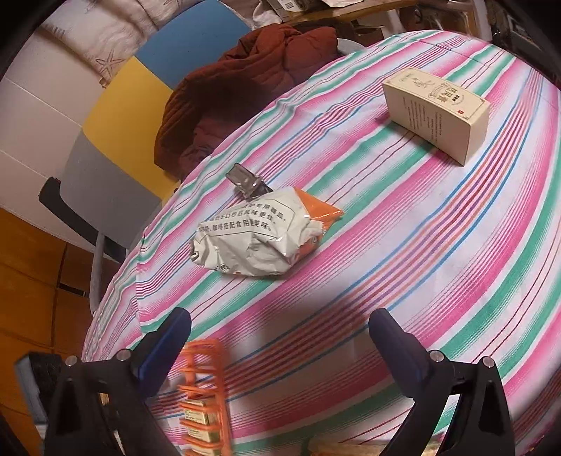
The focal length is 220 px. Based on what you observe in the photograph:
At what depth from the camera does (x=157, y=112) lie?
59.2 centimetres

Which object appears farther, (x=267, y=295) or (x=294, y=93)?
(x=294, y=93)

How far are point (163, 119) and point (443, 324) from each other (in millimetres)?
761

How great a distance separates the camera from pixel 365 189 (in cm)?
17.4

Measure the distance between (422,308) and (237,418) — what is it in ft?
0.600

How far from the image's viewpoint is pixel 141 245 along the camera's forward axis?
34.8cm

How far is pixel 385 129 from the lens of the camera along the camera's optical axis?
183 mm

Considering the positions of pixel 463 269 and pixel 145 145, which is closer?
pixel 463 269

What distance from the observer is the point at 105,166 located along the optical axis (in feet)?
2.081

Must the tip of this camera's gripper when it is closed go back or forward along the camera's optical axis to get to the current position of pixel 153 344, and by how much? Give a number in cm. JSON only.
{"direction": "back", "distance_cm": 5.6}

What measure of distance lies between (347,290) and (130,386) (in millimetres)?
147

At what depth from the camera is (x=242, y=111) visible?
1.398 feet

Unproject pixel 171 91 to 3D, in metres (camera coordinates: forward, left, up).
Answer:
(0.558, 0.388, 0.556)

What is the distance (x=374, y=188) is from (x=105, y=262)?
68.32 inches

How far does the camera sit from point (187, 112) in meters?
0.468

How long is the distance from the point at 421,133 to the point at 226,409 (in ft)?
1.064

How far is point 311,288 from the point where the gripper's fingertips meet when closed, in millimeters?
47

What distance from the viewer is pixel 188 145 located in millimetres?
604

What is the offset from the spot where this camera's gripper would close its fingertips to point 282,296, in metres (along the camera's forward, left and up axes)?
(0.050, -0.002, -0.006)

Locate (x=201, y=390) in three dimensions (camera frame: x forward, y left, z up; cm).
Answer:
(17.4, 8.0, -14.8)

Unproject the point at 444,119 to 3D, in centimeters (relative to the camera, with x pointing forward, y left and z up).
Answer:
(11.2, -13.2, 10.1)

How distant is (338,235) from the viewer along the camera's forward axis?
0.174 meters

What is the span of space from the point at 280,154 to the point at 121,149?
785 mm

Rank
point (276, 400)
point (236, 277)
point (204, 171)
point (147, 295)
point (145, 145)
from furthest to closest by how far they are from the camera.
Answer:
point (145, 145) > point (204, 171) > point (147, 295) > point (236, 277) > point (276, 400)

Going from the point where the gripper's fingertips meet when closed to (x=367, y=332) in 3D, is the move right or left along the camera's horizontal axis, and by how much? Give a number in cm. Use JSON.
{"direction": "right", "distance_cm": 6.0}

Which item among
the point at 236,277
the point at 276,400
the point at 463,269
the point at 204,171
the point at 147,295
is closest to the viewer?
the point at 463,269

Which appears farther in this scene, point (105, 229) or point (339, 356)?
point (105, 229)
